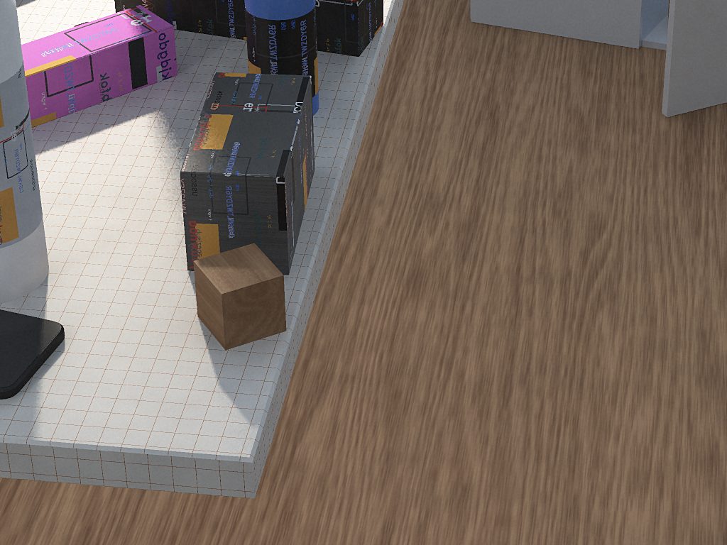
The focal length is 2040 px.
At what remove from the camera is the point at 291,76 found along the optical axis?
136.3 cm

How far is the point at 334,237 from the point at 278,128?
1416 millimetres

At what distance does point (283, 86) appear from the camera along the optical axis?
1.351 m

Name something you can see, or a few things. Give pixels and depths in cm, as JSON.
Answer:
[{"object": "cube", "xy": [240, 296], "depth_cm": 121.5}]

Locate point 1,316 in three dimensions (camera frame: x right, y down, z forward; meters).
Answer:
(-0.222, 0.027, 1.251)

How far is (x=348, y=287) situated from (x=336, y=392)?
0.222 m

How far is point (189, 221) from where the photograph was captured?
128.2 cm

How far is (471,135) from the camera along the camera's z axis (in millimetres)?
2941

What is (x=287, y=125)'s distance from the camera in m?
1.308

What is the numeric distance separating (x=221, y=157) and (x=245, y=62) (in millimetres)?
278

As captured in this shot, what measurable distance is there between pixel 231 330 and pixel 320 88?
330mm

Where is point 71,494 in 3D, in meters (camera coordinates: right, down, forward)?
(-0.327, 0.249, 2.285)

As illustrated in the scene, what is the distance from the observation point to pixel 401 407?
2.407 meters

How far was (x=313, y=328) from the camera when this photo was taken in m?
2.545

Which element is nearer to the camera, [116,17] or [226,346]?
[226,346]

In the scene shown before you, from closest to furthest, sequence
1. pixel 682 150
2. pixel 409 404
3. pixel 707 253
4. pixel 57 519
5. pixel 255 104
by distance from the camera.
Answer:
pixel 255 104 → pixel 57 519 → pixel 409 404 → pixel 707 253 → pixel 682 150

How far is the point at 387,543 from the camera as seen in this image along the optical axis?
220.6cm

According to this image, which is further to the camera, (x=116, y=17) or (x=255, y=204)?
(x=116, y=17)
